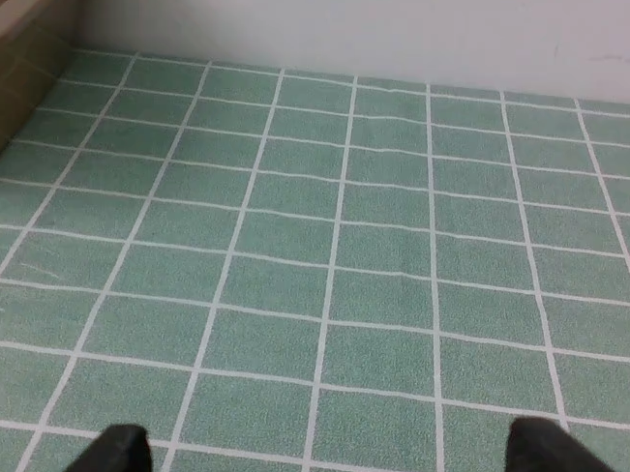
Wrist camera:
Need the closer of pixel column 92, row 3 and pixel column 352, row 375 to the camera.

pixel column 352, row 375

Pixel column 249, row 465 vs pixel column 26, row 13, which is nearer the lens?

pixel column 249, row 465

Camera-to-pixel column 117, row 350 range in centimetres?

34.4

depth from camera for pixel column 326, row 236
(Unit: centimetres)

42.3

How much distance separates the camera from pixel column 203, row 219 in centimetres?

42.7

